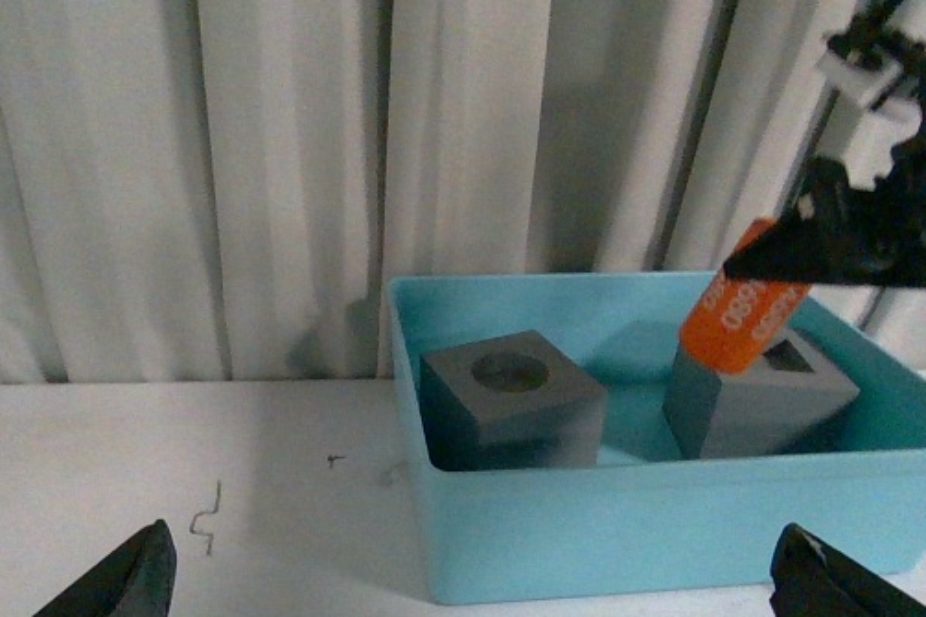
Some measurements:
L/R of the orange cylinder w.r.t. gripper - right
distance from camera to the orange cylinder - 421 mm
